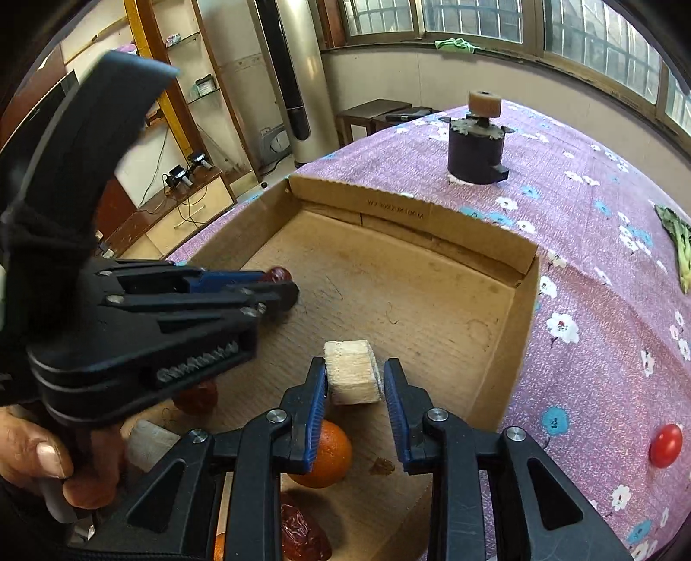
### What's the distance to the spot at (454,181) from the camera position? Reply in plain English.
Along the camera's viewing axis, the spot at (454,181) is 21.4 cm out.

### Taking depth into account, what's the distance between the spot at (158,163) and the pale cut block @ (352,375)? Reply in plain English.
A string stretched from the spot at (158,163) to the pale cut block @ (352,375) would measure 189.1 cm.

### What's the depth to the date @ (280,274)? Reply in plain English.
The distance between the lens and the date @ (280,274) is 16.0 cm.

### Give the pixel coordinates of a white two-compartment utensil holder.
This image doesn't seem to have a white two-compartment utensil holder in it.

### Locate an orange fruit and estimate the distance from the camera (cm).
(326,452), 9.2 cm

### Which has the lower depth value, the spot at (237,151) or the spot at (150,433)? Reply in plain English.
From the camera's viewpoint, the closer of the spot at (237,151) and the spot at (150,433) is the spot at (150,433).

